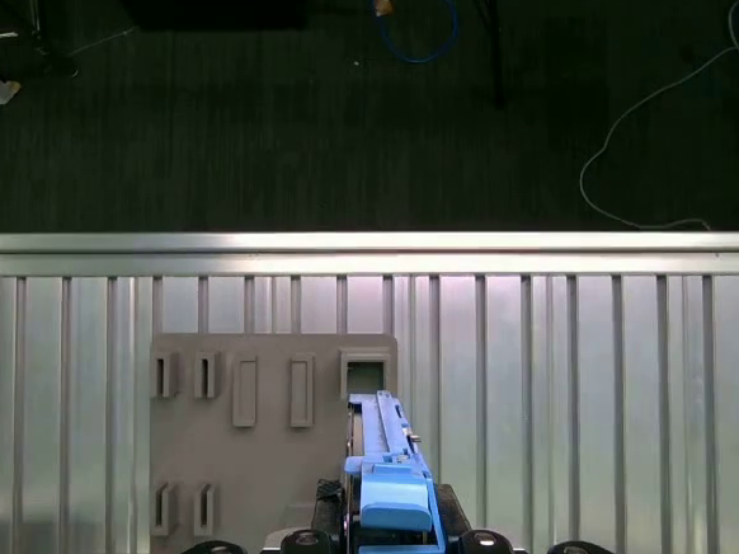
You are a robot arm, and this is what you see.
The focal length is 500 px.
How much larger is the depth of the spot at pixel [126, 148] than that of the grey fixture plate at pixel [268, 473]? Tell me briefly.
Something like 80.7cm.
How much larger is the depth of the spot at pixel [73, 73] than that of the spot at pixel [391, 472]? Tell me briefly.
Something like 108.8cm.
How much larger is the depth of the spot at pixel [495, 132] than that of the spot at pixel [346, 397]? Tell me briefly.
Something like 87.7cm.
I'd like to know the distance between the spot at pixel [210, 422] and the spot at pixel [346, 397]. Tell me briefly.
Best guess: 12.4cm.
